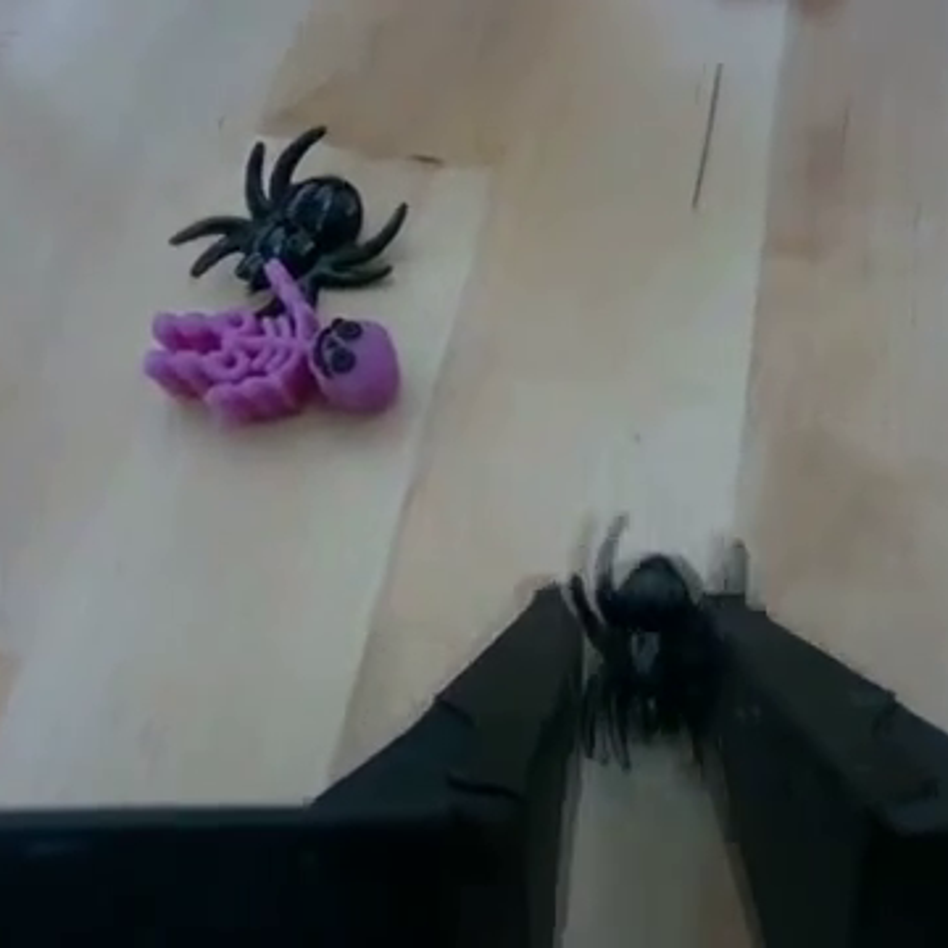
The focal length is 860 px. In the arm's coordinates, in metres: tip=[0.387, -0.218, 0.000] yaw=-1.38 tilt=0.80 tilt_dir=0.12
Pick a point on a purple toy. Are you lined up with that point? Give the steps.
Purple toy: at (243, 364)
Spot straight below the gripper: (641, 630)
Error right in the picture ~ -0.054 m
Error up in the picture ~ 0.035 m
Picture right, in the arm's axes = (cos(yaw), sin(yaw)) = (cos(-1.38), sin(-1.38)) = (0.190, -0.982)
Picture up, in the arm's axes = (-sin(yaw), cos(yaw)) = (0.982, 0.190)
Move = error right * picture right + error up * picture up = -0.054 * (0.190, -0.982) + 0.035 * (0.982, 0.190) = (0.024, 0.060) m
New position = tip + move = (0.387, -0.218) + (0.024, 0.060) = (0.411, -0.158) m
Length of the move = sqrt(0.024**2 + 0.060**2) = 0.065 m
Lined up (within 0.02 m)? 0.065 >= 0.02, so no
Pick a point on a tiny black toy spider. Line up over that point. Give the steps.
Tiny black toy spider: at (301, 227)
Spot straight below the gripper: (641, 630)
Error right in the picture ~ -0.051 m
Error up in the picture ~ 0.062 m
Picture right, in the arm's axes = (cos(yaw), sin(yaw)) = (cos(-1.38), sin(-1.38)) = (0.190, -0.982)
Picture up, in the arm's axes = (-sin(yaw), cos(yaw)) = (0.982, 0.190)
Move = error right * picture right + error up * picture up = -0.051 * (0.190, -0.982) + 0.062 * (0.982, 0.190) = (0.051, 0.062) m
New position = tip + move = (0.387, -0.218) + (0.051, 0.062) = (0.438, -0.156) m
Length of the move = sqrt(0.051**2 + 0.062**2) = 0.080 m
Already lined up (within 0.02 m)? 0.080 >= 0.02, so no
